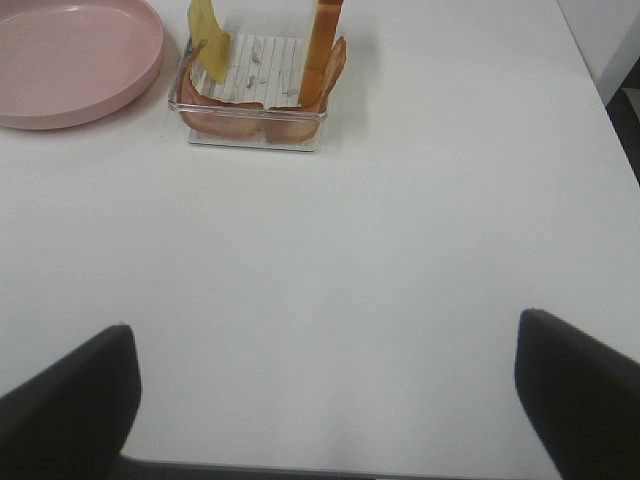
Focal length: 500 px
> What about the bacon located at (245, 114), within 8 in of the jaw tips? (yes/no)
no
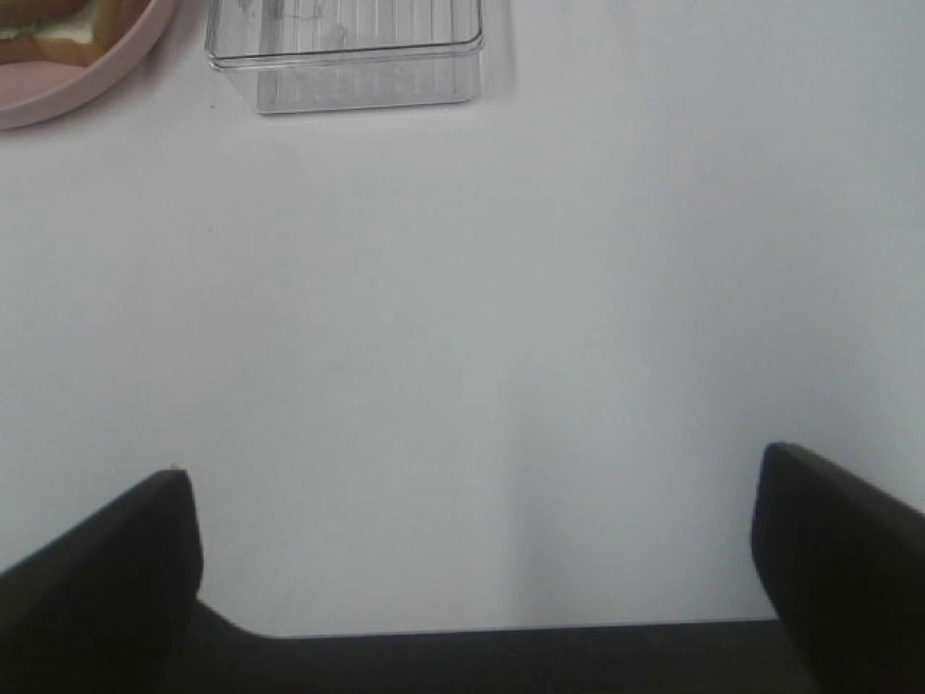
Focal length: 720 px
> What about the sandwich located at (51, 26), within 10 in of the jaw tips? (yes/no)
no
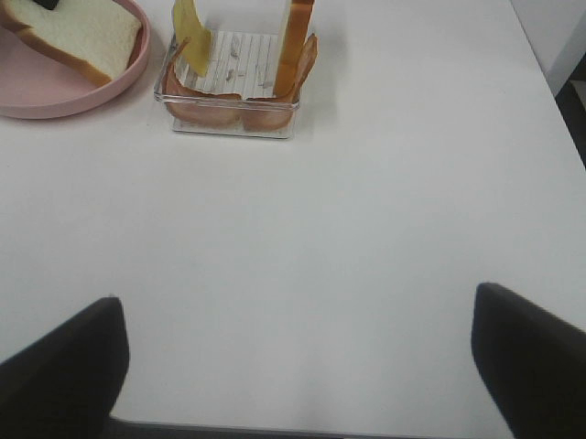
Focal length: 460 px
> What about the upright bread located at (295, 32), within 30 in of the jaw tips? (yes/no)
yes
